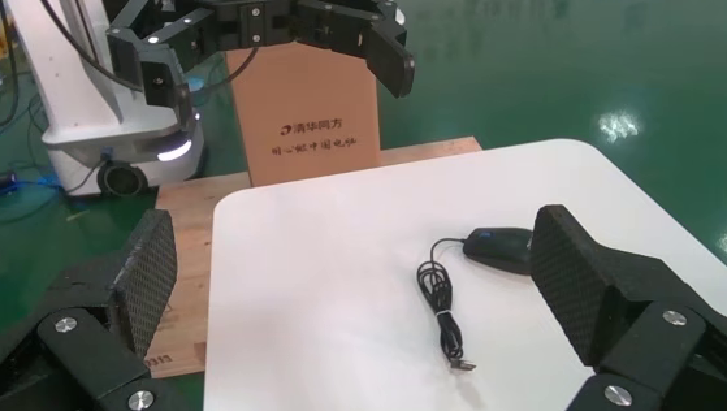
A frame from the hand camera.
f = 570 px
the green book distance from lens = can't see any green book
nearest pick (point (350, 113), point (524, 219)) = point (524, 219)
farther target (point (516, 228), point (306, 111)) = point (306, 111)
